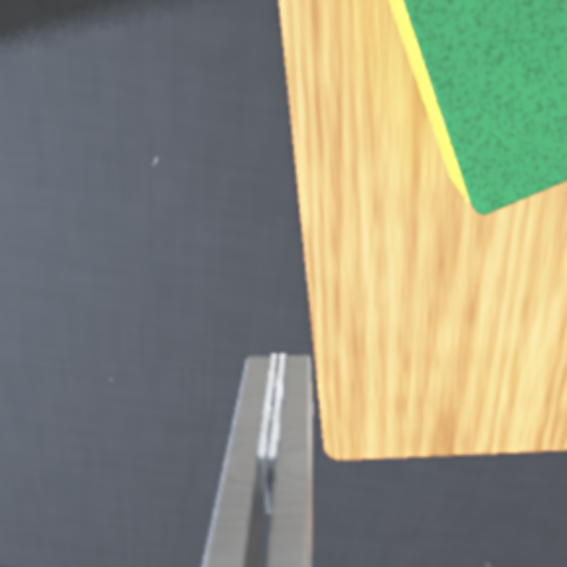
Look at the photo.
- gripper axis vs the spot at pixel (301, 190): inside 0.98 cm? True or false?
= False
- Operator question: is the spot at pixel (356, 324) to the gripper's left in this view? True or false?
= False
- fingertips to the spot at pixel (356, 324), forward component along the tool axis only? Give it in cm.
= 8.5
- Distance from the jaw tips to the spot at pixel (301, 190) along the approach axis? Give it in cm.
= 8.3
